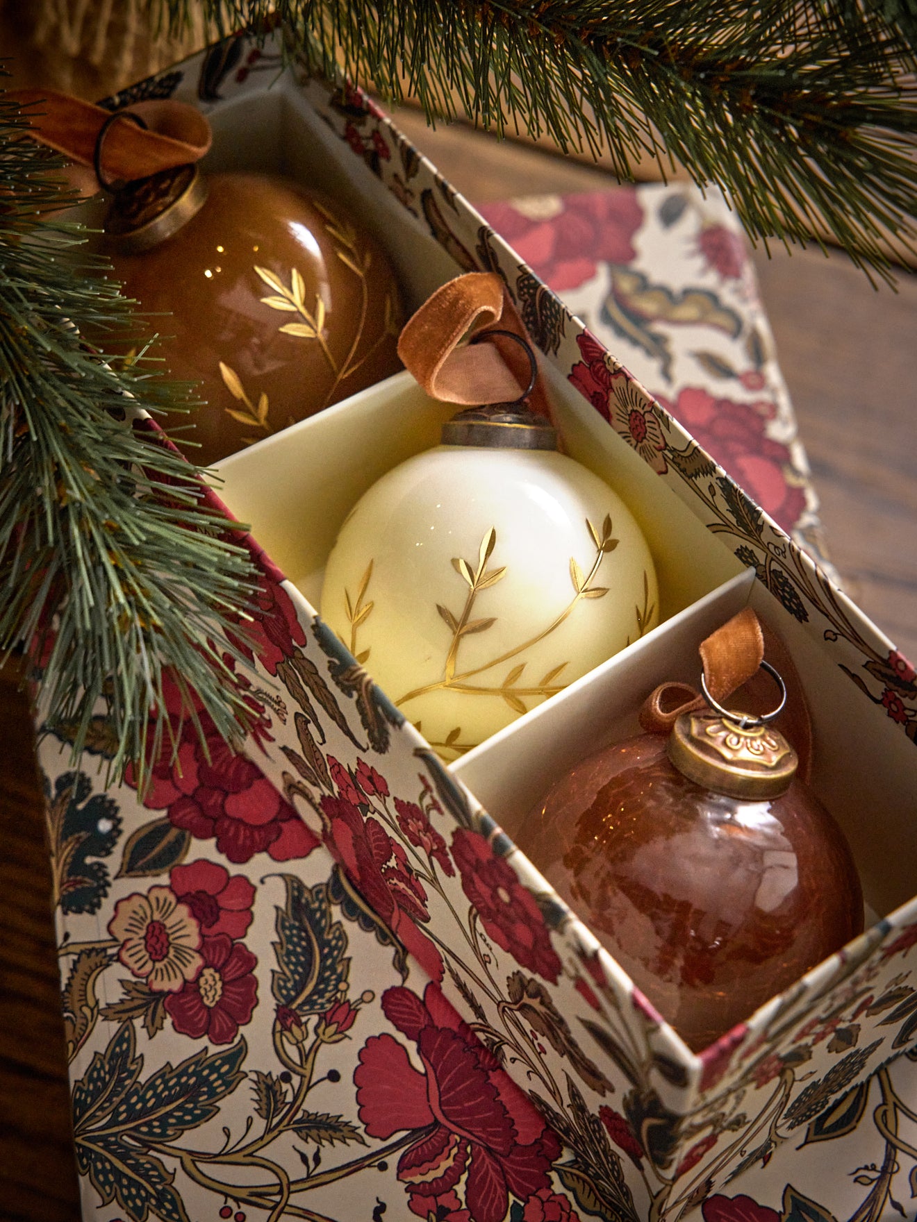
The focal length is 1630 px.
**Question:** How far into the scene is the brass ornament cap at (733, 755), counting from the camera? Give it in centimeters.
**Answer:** 35.1 cm

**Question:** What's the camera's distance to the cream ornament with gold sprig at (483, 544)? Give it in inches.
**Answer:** 15.0 in

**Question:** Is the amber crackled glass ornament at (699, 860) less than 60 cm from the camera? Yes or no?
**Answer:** yes

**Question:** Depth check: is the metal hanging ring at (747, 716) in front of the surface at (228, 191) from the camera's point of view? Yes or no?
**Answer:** yes

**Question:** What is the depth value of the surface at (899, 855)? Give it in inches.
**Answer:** 15.4 in

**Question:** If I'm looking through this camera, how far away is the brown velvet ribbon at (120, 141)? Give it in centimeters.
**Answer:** 41.7 cm

